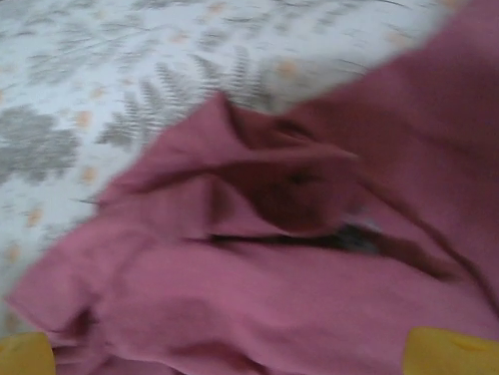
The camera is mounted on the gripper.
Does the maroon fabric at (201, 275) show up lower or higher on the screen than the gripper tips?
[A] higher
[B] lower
[A] higher
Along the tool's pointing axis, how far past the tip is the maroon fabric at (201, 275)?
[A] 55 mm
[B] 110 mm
[B] 110 mm
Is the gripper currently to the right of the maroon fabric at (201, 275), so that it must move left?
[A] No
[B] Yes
[B] Yes
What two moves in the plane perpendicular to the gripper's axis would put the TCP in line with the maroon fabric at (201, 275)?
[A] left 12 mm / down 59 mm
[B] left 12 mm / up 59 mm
[A] left 12 mm / down 59 mm
